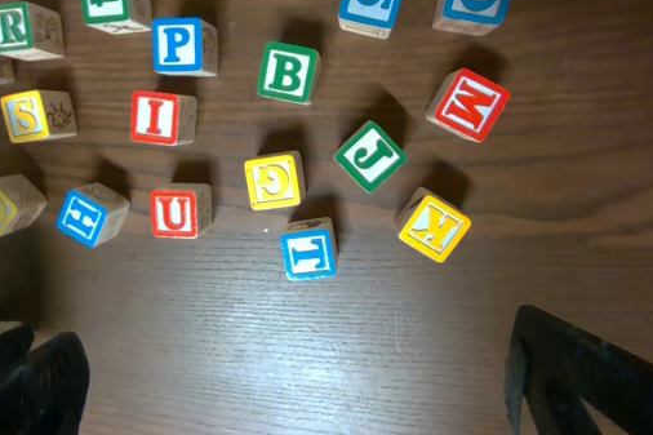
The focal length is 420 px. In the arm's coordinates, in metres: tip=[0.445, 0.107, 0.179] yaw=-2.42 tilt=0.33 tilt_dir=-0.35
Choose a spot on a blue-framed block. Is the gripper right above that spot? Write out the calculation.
Blue-framed block: at (323, 271)
Spot straight below the gripper: (329, 218)
Error right in the picture ~ -0.003 m
Error up in the picture ~ -0.031 m
Picture right, in the arm's axes = (cos(yaw), sin(yaw)) = (cos(-2.42), sin(-2.42)) = (-0.751, -0.661)
Picture up, in the arm's axes = (-sin(yaw), cos(yaw)) = (0.661, -0.751)
Move = error right * picture right + error up * picture up = -0.003 * (-0.751, -0.661) + (-0.031) * (0.661, -0.751) = (-0.018, 0.025) m
New position = tip + move = (0.445, 0.107) + (-0.018, 0.025) = (0.427, 0.132) m
Distance to move = sqrt((-0.018)**2 + 0.025**2) = 0.031 m
Lined up (within 0.02 m)? 0.031 >= 0.02, so no
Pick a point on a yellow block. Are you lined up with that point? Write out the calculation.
Yellow block: at (435, 229)
Spot straight below the gripper: (329, 218)
Error right in the picture ~ 0.060 m
Error up in the picture ~ -0.001 m
Picture right, in the arm's axes = (cos(yaw), sin(yaw)) = (cos(-2.42), sin(-2.42)) = (-0.751, -0.661)
Picture up, in the arm's axes = (-sin(yaw), cos(yaw)) = (0.661, -0.751)
Move = error right * picture right + error up * picture up = 0.060 * (-0.751, -0.661) + (-0.001) * (0.661, -0.751) = (-0.046, -0.039) m
New position = tip + move = (0.445, 0.107) + (-0.046, -0.039) = (0.399, 0.068) m
Distance to move = sqrt((-0.046)**2 + (-0.039)**2) = 0.060 m
Lined up (within 0.02 m)? 0.060 >= 0.02, so no
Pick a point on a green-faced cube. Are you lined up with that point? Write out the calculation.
Green-faced cube: at (369, 156)
Spot straight below the gripper: (329, 218)
Error right in the picture ~ 0.022 m
Error up in the picture ~ 0.039 m
Picture right, in the arm's axes = (cos(yaw), sin(yaw)) = (cos(-2.42), sin(-2.42)) = (-0.751, -0.661)
Picture up, in the arm's axes = (-sin(yaw), cos(yaw)) = (0.661, -0.751)
Move = error right * picture right + error up * picture up = 0.022 * (-0.751, -0.661) + 0.039 * (0.661, -0.751) = (0.009, -0.044) m
New position = tip + move = (0.445, 0.107) + (0.009, -0.044) = (0.454, 0.063) m
Distance to move = sqrt(0.009**2 + (-0.044)**2) = 0.045 m
Lined up (within 0.02 m)? 0.045 >= 0.02, so no
